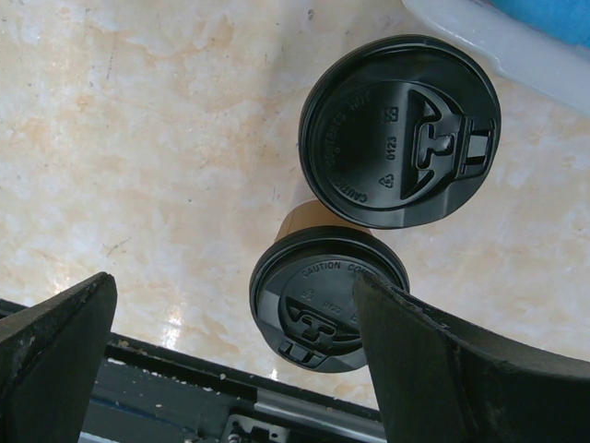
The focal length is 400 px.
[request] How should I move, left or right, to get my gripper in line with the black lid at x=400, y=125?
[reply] right
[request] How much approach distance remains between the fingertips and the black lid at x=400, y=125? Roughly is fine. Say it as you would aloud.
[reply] six centimetres
